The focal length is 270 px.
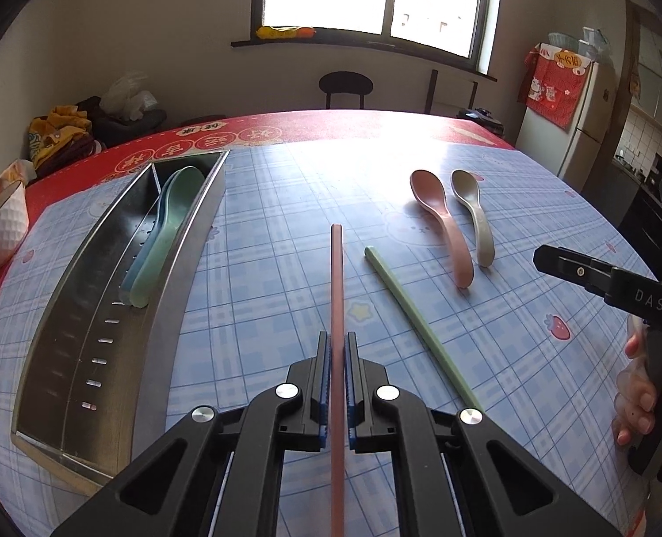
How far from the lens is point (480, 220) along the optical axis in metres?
0.22

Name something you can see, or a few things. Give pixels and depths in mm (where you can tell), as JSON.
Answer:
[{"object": "long pink plastic chopstick", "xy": [337, 285], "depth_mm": 152}, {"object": "steel utensil tray", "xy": [95, 329]}]

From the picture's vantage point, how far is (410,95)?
1.21 meters

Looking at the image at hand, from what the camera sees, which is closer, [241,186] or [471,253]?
[471,253]

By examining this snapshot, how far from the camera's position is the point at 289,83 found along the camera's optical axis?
3.322 ft

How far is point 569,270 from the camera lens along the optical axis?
0.399 feet

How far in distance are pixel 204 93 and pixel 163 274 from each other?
3.907 feet

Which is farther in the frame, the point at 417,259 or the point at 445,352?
the point at 417,259

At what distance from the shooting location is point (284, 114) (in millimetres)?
479

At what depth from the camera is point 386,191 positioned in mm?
273

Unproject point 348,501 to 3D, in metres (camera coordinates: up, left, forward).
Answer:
(-0.104, -0.007, 0.089)

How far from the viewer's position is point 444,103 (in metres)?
1.29

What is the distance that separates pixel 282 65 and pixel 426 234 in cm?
116.1

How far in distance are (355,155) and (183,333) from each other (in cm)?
29.5

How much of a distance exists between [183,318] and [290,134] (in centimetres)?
34.5

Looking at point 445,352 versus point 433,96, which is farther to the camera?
point 433,96

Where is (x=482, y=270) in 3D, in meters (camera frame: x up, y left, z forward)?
(-0.002, -0.123, 0.199)

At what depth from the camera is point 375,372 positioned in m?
0.09
